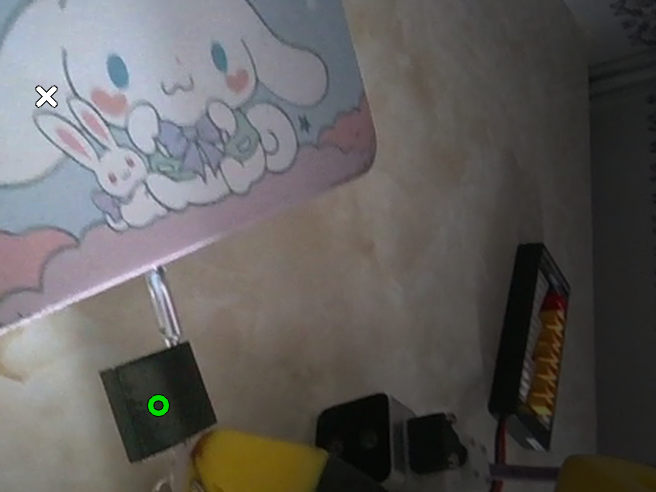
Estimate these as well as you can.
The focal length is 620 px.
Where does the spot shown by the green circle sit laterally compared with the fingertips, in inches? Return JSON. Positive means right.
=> {"right_in": -1.0}
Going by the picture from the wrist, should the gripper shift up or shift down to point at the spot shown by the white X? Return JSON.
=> {"estimate": "up"}
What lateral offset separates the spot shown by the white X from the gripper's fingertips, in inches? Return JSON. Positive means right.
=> {"right_in": -1.7}
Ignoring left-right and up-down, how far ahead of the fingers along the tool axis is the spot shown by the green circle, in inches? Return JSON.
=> {"estimate_in": 3.0}
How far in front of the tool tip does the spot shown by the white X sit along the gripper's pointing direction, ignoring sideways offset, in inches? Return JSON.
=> {"estimate_in": 2.5}
